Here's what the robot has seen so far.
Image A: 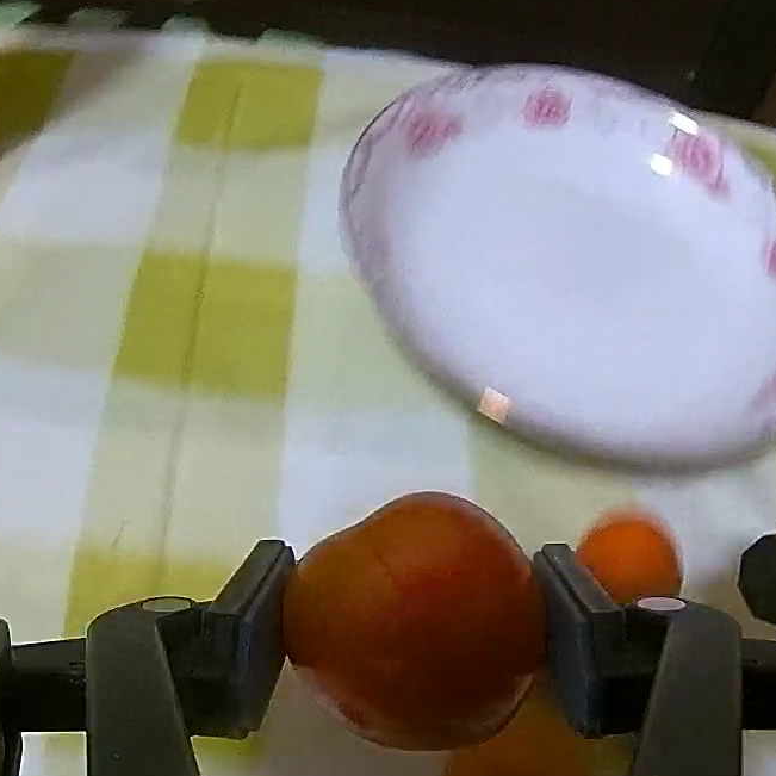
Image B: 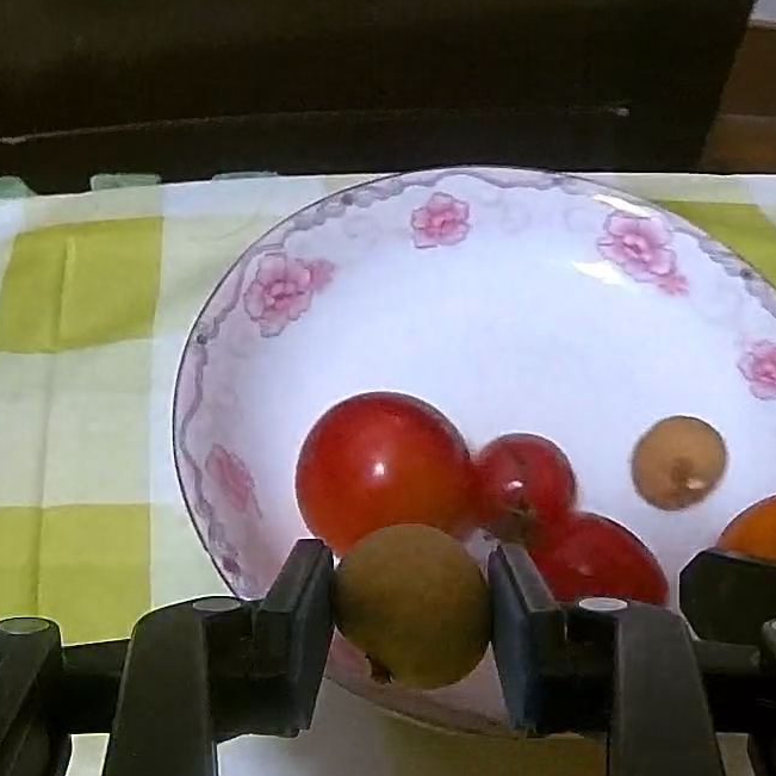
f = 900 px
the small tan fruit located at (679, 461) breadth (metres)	0.027
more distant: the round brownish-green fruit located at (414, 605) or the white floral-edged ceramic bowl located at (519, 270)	white floral-edged ceramic bowl
